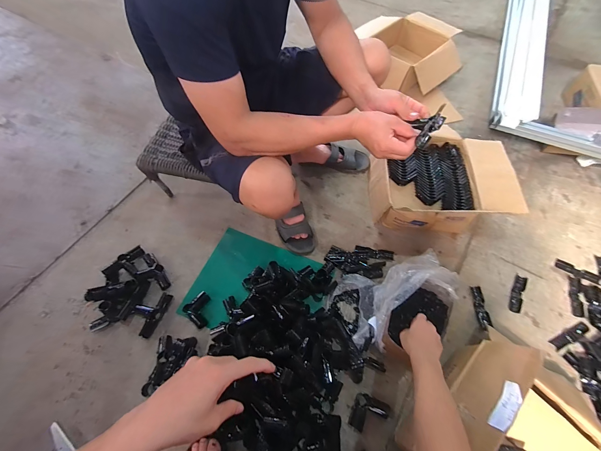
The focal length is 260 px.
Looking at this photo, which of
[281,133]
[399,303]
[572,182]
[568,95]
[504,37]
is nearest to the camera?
[281,133]

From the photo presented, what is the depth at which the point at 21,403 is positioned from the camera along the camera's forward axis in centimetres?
67.8

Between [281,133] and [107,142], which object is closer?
[281,133]

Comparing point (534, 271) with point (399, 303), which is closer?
point (399, 303)

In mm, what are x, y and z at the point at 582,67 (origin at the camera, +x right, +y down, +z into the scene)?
(1321, -741, 1238)

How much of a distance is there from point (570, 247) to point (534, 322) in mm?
332

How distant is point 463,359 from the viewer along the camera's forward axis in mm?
655

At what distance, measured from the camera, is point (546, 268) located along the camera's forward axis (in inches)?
34.01

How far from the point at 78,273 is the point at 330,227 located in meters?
0.846

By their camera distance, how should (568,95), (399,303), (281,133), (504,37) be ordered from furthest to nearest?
(504,37), (568,95), (399,303), (281,133)

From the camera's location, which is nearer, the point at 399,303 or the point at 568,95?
the point at 399,303

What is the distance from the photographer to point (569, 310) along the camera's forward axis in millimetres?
779

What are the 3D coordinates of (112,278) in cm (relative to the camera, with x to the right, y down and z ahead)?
(-58.2, 16.6, 82.0)

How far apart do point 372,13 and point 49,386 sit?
7.351 ft

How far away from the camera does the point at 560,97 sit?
120.0 cm

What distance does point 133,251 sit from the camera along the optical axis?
0.865 meters

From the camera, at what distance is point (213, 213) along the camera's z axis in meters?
0.964

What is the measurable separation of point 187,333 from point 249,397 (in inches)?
10.50

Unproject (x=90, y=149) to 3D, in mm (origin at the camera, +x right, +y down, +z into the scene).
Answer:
(-870, -316, 1097)

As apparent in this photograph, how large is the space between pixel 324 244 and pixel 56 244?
2.976 ft

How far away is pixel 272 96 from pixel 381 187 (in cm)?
45.5

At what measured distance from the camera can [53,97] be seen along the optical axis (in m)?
1.252

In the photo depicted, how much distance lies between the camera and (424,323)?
2.089ft
